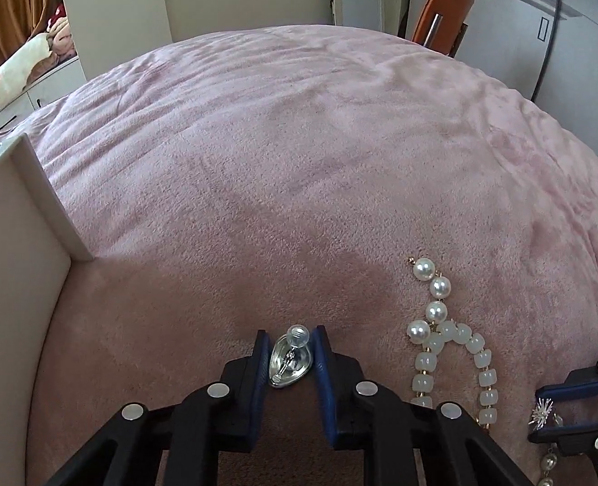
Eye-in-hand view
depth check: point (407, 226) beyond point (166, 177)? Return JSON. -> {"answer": false}
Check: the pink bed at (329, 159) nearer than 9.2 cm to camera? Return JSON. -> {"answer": false}
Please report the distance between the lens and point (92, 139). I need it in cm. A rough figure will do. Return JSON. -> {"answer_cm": 23}
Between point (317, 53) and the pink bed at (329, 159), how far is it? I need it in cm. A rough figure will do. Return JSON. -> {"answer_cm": 29}
